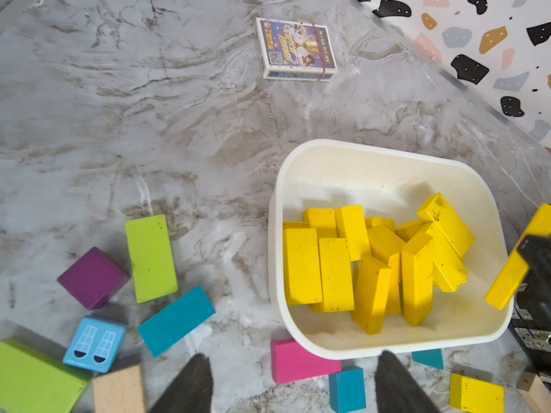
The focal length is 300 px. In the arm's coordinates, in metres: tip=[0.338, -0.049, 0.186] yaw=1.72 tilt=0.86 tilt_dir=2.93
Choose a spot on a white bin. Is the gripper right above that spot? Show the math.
White bin: at (273, 244)
Where the gripper would land: (217, 328)
Offset right in the picture ≈ 0.027 m
Offset up in the picture ≈ 0.057 m
Picture right, in the arm's axes = (cos(yaw), sin(yaw)) = (cos(1.72), sin(1.72)) = (-0.149, 0.989)
Picture up, in the arm's axes = (-sin(yaw), cos(yaw)) = (-0.989, -0.149)
Move = offset right · picture right + offset up · picture up = 0.027 · (-0.149, 0.989) + 0.057 · (-0.989, -0.149) = (-0.060, 0.018) m
New position = tip + move = (0.338, -0.049) + (-0.060, 0.018) = (0.278, -0.031) m
Length of the move = √((-0.060)² + 0.018²) = 0.063 m
Lined up (within 0.02 m)? 0.063 ≥ 0.02, so no
